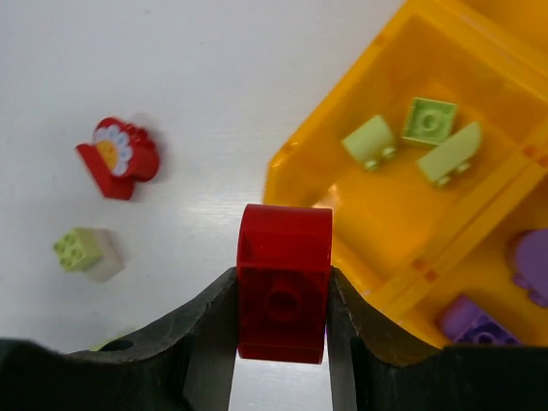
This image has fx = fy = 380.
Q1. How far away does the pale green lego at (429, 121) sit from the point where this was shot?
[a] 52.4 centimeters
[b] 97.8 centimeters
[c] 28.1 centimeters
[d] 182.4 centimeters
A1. [c]

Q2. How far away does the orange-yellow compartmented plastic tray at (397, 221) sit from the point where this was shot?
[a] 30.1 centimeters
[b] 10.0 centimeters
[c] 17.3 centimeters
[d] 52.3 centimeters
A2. [a]

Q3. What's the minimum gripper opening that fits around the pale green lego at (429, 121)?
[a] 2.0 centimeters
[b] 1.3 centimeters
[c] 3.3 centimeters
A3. [c]

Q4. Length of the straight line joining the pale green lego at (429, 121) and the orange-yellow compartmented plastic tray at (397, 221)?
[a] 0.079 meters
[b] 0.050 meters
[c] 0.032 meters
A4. [a]

